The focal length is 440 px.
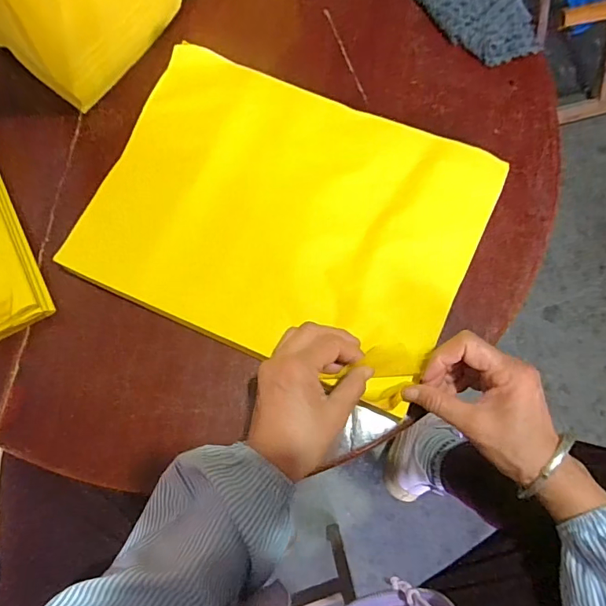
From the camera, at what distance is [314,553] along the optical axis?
80.3cm

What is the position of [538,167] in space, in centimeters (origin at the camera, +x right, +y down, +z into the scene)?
(23.9, -13.3, 48.7)

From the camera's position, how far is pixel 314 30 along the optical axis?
1.774 feet

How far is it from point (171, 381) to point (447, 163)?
1.108ft

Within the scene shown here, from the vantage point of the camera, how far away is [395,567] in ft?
2.650

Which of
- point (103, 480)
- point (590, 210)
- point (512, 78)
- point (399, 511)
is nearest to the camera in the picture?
point (103, 480)

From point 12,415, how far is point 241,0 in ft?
1.700

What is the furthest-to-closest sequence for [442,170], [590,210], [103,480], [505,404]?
1. [590,210]
2. [442,170]
3. [103,480]
4. [505,404]

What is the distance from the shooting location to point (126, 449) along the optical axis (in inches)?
15.42

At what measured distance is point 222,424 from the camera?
0.404 m

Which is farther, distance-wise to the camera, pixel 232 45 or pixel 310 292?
pixel 232 45

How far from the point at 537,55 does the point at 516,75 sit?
0.094 feet

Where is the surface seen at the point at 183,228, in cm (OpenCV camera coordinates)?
(-11.9, -7.0, 44.4)

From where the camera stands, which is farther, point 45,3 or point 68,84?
point 68,84

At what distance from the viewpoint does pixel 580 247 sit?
3.390 ft

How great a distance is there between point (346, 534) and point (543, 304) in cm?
65.1

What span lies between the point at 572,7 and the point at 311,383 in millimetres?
861

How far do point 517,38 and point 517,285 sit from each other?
0.908 feet

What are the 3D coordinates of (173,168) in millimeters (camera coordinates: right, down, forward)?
(-132, -130, 458)

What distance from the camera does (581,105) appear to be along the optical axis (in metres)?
1.127

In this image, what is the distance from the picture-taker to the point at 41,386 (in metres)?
0.412

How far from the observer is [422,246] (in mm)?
440

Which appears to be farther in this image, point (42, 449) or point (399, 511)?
point (399, 511)
